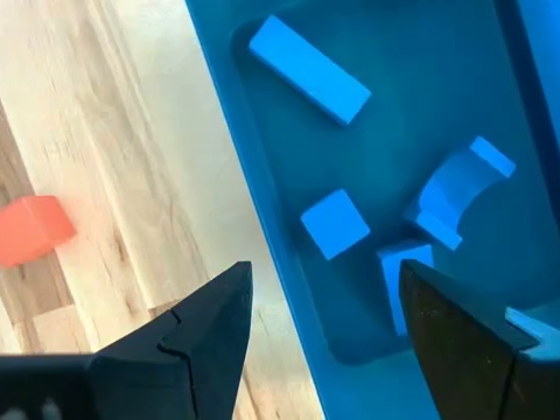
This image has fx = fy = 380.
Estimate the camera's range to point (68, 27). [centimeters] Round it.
It's 24 cm away.
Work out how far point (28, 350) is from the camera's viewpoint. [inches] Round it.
10 in from the camera.
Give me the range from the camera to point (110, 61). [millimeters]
Roughly 243 mm.
